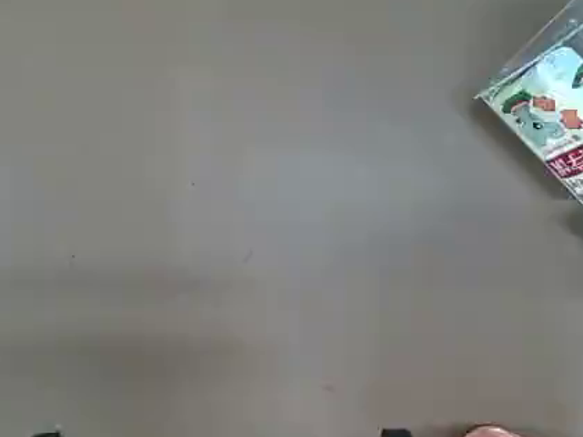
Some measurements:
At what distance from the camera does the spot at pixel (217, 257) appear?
Approximately 59.6 centimeters.
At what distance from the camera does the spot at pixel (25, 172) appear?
Approximately 58.2 centimeters.
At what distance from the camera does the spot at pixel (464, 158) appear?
Approximately 61.6 centimeters.
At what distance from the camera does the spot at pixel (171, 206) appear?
Approximately 59.3 centimeters.
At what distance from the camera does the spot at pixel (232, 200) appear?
Approximately 59.8 centimeters.
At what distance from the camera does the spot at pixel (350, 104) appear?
Approximately 60.8 centimeters.
